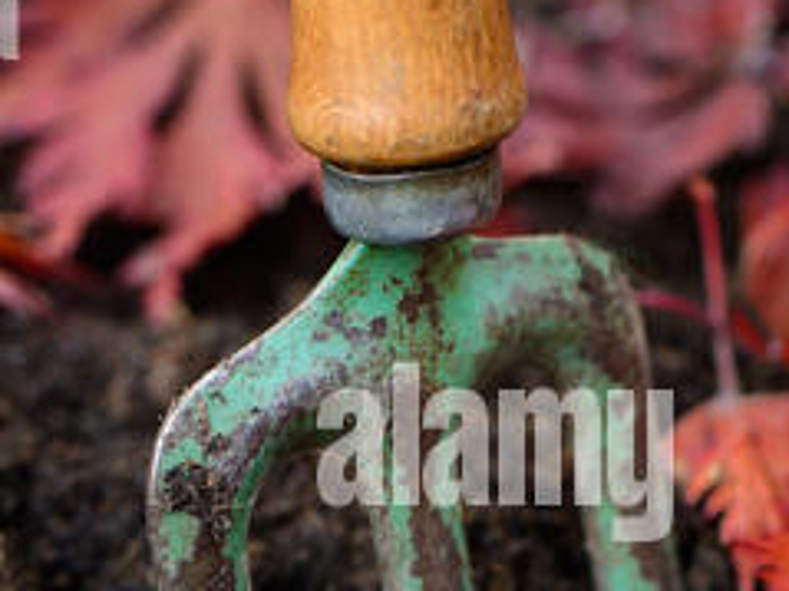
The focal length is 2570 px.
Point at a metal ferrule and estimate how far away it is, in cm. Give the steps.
Pixel: (414, 203)
Edge pixels: (328, 209), (500, 193)
Size in the image = sqrt((500 - 328)**2 + (209 - 193)**2) = 173 px
True size ~ 2.5 cm
Distance from the camera = focal length * true size / size in the image = 2570 * 2.5 / 173 = 37.1 cm
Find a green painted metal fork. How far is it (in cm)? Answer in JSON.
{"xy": [414, 543], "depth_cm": 39.6}
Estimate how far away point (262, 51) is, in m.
0.545
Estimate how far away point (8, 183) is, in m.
0.553
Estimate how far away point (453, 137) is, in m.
0.371
